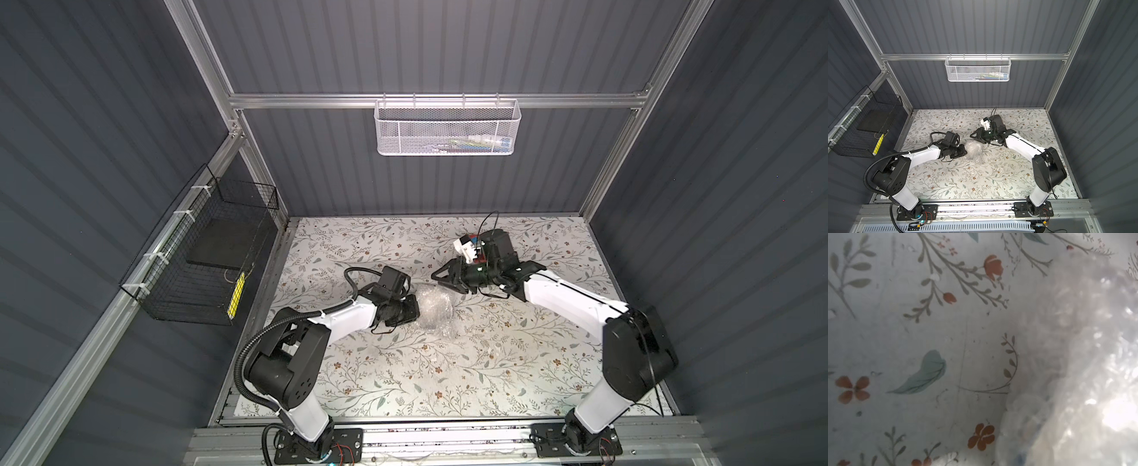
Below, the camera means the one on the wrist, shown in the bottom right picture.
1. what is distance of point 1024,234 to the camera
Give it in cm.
12.0 cm
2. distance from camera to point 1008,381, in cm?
12.1 cm
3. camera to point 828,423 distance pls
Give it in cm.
9.4 cm
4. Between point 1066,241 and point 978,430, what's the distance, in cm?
13.2 cm
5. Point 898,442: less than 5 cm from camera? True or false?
false
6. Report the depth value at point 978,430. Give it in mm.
117 mm
